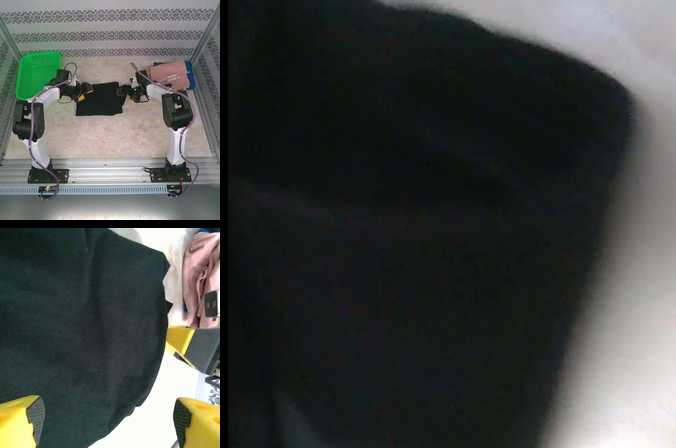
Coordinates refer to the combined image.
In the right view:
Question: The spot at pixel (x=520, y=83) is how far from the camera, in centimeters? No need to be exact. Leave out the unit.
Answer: 10

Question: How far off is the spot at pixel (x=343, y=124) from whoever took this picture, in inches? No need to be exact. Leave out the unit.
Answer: 4

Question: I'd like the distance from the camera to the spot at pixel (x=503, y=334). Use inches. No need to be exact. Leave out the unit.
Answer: 4

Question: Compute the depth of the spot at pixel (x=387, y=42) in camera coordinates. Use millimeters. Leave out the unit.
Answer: 109

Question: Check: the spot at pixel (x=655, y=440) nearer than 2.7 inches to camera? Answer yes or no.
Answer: No

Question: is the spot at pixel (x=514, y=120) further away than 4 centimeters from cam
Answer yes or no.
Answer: Yes

